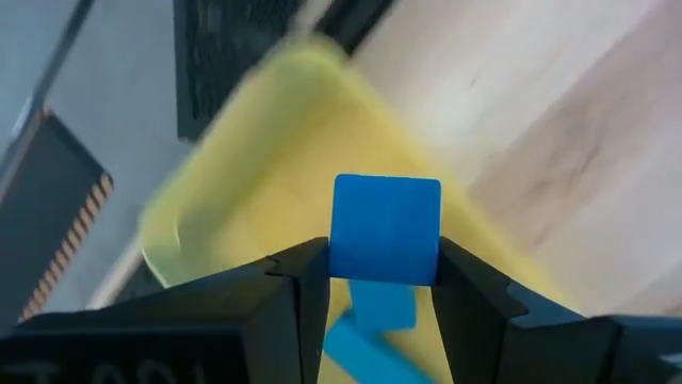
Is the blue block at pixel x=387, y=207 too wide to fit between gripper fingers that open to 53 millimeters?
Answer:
no
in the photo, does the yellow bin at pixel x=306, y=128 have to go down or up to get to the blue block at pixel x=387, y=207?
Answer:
down
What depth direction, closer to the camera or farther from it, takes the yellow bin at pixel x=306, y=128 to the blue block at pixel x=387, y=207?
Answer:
closer
